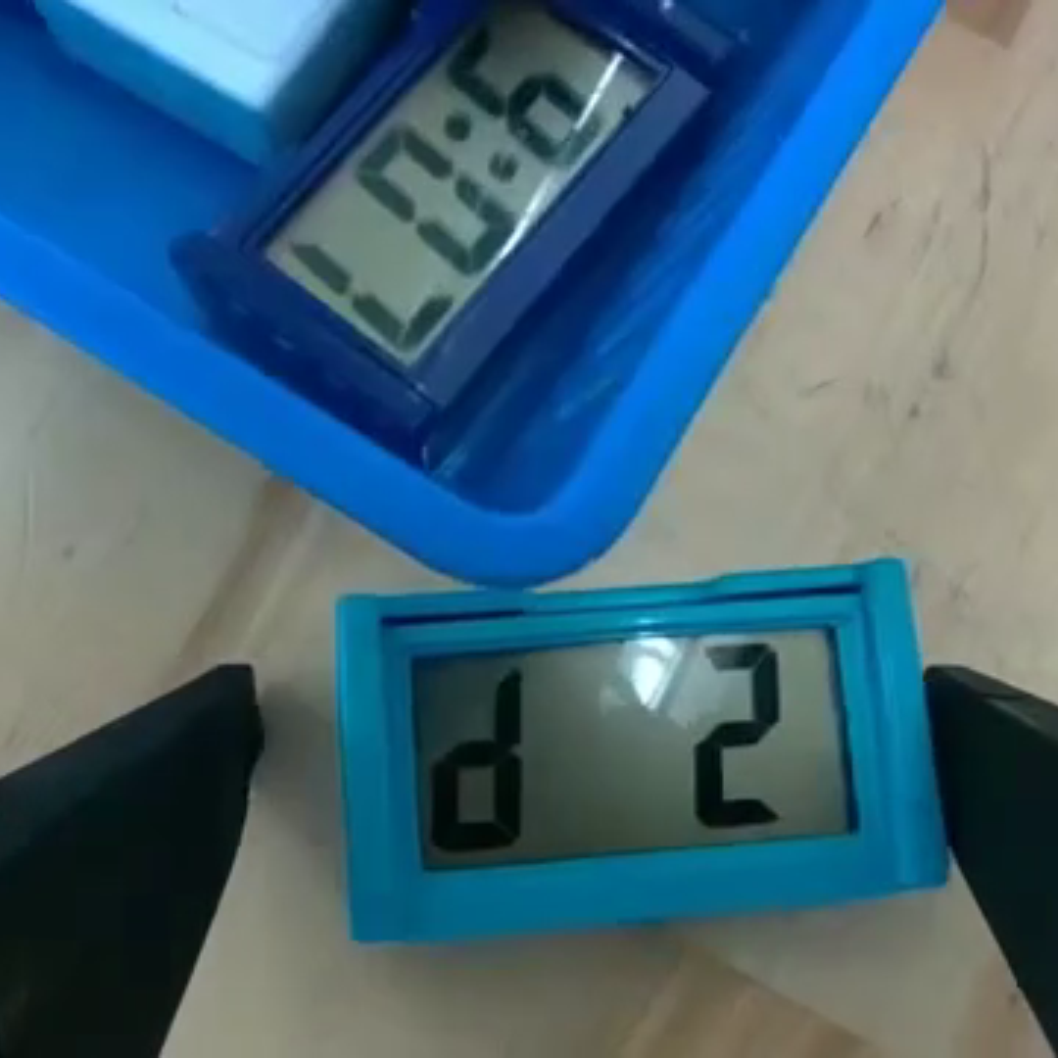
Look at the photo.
<question>Which would a vertical shutter slit moving right-to-left across the frame expose last, the blue-and-white block located at x=242, y=63 or the grey display located at x=639, y=745?</question>
<answer>The blue-and-white block</answer>
<question>Does dragging the blue-and-white block located at x=242, y=63 leftward take it away from the middle of the image?</question>
<answer>Yes</answer>
<question>If a banner gradually covered the image from the top down, which of the grey display located at x=639, y=745 or the blue-and-white block located at x=242, y=63 would be hidden first?</question>
<answer>The blue-and-white block</answer>
